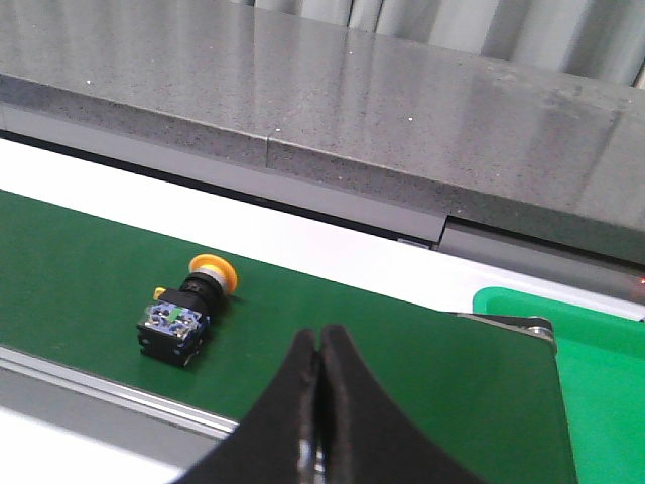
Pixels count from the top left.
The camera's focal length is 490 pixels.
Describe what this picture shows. A dark gripper reaches in from the bottom edge over a dark green surface holding a small black object with an orange ring-shaped end, with a brighter green area to the right and a grey speckled ledge behind.
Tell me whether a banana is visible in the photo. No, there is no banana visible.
Give me the depth of the spot located at <184, 311>. approximately 329 mm
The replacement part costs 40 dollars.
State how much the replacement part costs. The replacement part costs 40 dollars.
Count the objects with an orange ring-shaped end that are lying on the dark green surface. There is one.
